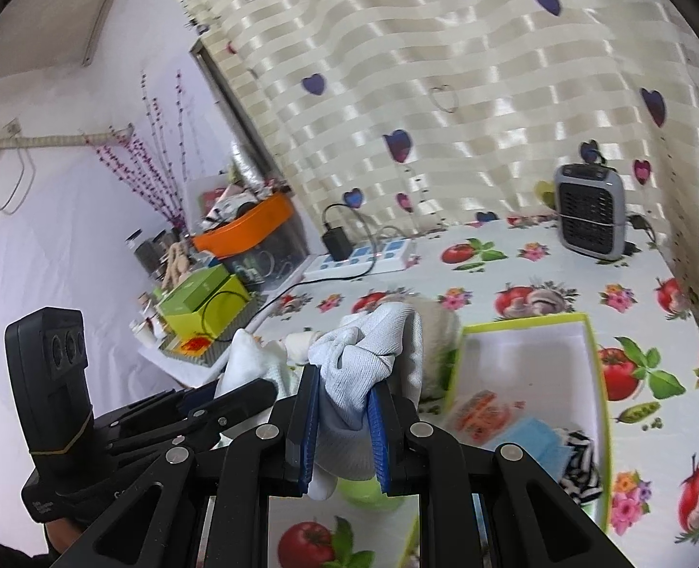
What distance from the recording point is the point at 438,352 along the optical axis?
0.297 meters

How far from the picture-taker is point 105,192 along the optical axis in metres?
0.866

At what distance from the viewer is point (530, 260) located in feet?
1.338

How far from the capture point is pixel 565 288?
32.4cm

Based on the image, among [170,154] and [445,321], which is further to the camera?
[170,154]

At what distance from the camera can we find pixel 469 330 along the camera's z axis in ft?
1.045

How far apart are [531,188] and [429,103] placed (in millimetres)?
239

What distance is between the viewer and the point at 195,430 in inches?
4.66

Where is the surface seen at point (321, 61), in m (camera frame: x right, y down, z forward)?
(-0.052, -0.451, 0.473)

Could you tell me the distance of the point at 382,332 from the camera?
117 mm

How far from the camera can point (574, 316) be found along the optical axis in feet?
0.827

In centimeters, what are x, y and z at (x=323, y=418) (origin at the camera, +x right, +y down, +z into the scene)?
(-1.0, 5.2, 10.6)

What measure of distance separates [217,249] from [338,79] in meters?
0.517

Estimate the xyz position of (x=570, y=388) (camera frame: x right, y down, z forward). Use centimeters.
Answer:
(22.0, 9.9, 21.9)

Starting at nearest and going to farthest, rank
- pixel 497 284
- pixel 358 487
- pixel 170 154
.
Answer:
pixel 358 487
pixel 497 284
pixel 170 154

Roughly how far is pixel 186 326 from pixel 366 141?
628 millimetres

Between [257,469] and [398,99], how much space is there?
0.547 meters

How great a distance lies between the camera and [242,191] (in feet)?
2.339

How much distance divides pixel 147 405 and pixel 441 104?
556 mm

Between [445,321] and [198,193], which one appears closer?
[445,321]

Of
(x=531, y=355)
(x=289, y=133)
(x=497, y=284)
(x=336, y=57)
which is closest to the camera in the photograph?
(x=531, y=355)

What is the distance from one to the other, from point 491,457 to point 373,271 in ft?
1.738

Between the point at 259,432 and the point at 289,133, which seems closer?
the point at 259,432
